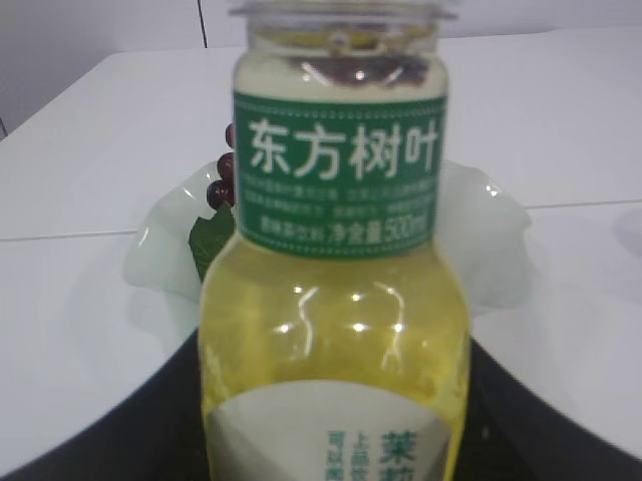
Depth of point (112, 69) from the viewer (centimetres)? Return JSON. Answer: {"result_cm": 78.1}
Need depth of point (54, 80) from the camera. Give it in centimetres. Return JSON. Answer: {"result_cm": 89.4}
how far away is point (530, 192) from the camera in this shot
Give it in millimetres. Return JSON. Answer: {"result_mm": 408}
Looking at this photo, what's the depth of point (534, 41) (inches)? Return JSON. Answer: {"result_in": 32.1}
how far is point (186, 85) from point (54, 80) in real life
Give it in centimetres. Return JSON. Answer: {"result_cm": 35.6}
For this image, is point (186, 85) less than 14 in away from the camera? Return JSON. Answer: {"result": false}
